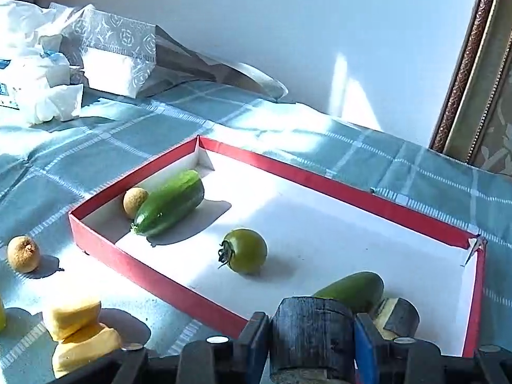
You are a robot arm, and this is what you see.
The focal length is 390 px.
Input: Would swinging the camera left bring the cucumber located at (169, 202) closer to the middle of the image?
A) no
B) yes
Output: B
Input: If paper is unrolled rightward across the image from beyond both, which of the brown round fruit located at (22, 251) or the small brown fruit located at (135, 201) vanishes under it first?
A) the small brown fruit
B) the brown round fruit
Output: B
Input: If the camera image were flipped horizontally, on which side of the brown round fruit located at (22, 251) would the small brown fruit located at (135, 201) appear, left or right?
A) left
B) right
Output: A
Input: If the two objects were actually the same size, which would look smaller in the image, the small brown fruit located at (135, 201) or the dark eggplant chunk located at (313, 343)?
A) the dark eggplant chunk
B) the small brown fruit
Output: B
Input: Suppose the camera faces due south. Is the dark eggplant chunk located at (313, 343) on the east or west side of the cucumber located at (169, 202)?
A) east
B) west
Output: B
Input: Ranking the objects by how close they appear to the image's bottom edge, closest first, does the brown round fruit located at (22, 251) rank above the dark eggplant chunk located at (313, 343)?
A) no
B) yes
Output: A
